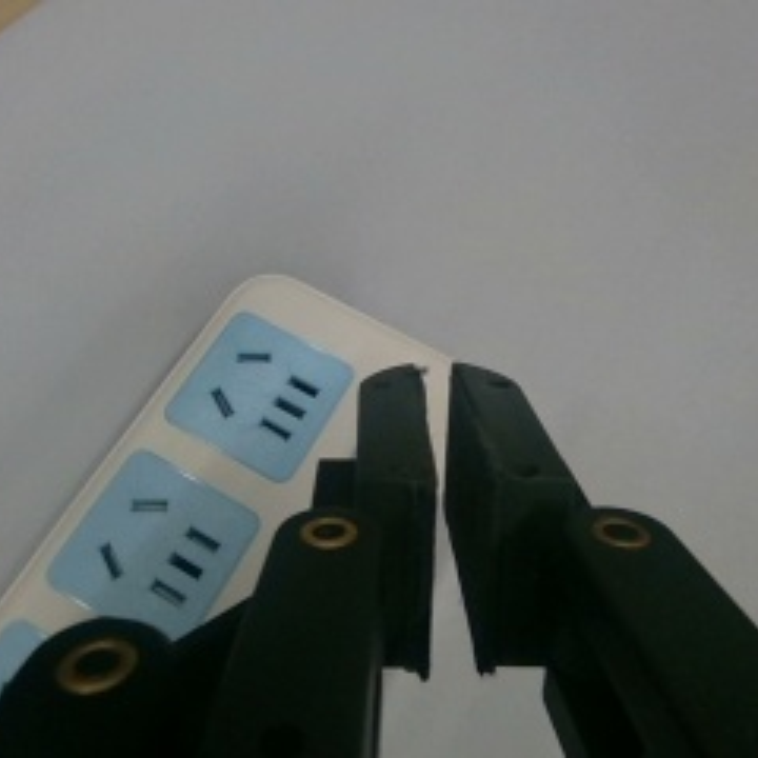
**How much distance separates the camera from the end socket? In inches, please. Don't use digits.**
six inches

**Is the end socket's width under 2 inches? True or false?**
true

